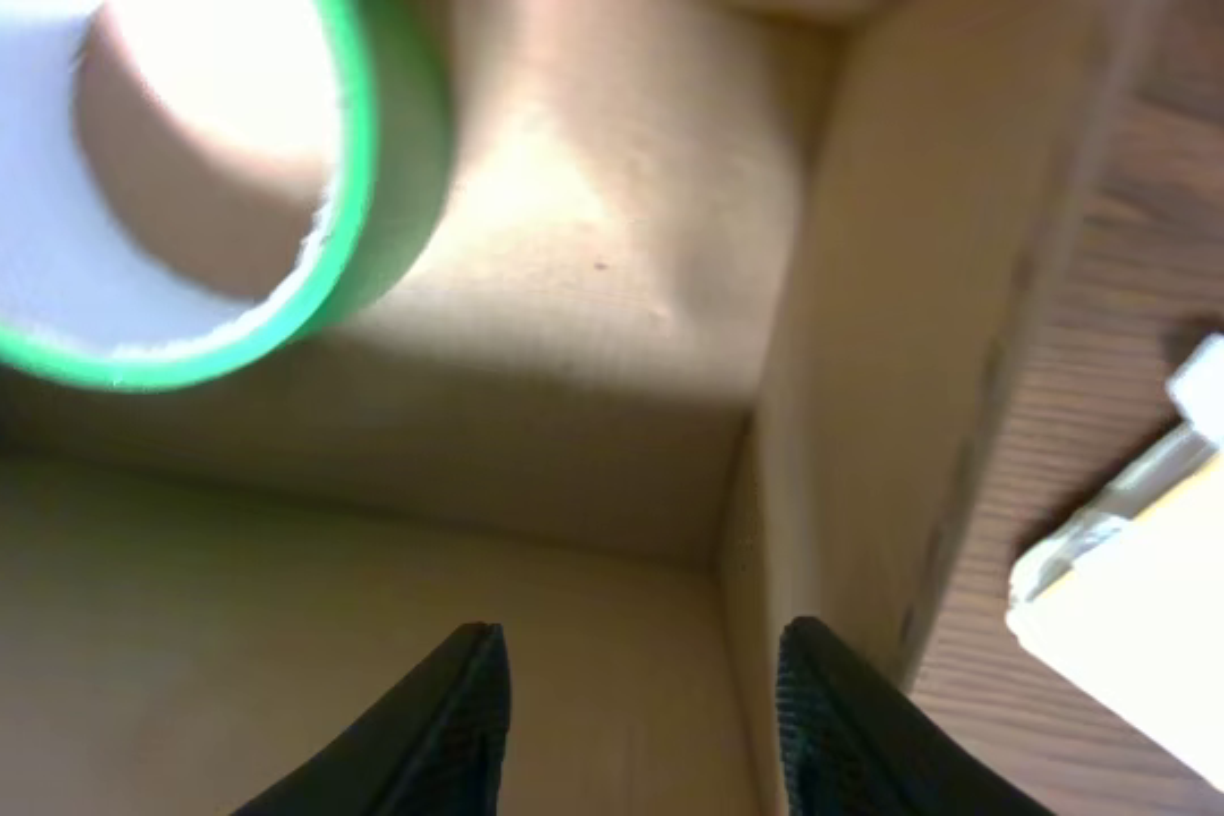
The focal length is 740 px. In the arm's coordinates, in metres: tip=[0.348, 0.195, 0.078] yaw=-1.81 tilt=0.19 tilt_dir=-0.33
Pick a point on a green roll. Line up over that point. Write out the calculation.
Green roll: pixel (66, 207)
Going straight down, the gripper lands at: (637, 449)
Error right in the picture ≈ -0.118 m
Error up in the picture ≈ 0.061 m
Picture right, in the arm's axes = (cos(yaw), sin(yaw)) = (cos(-1.81), sin(-1.81)) = (-0.237, -0.972)
Picture up, in the arm's axes = (-sin(yaw), cos(yaw)) = (0.972, -0.237)
Move = error right · picture right + error up · picture up = -0.118 · (-0.237, -0.972) + 0.061 · (0.972, -0.237) = (0.087, 0.100) m
New position = tip + move = (0.348, 0.195) + (0.087, 0.100) = (0.435, 0.295) m
Length of the move = √(0.087² + 0.100²) = 0.133 m
Lined up already (within 0.02 m)? 0.133 ≥ 0.02, so no
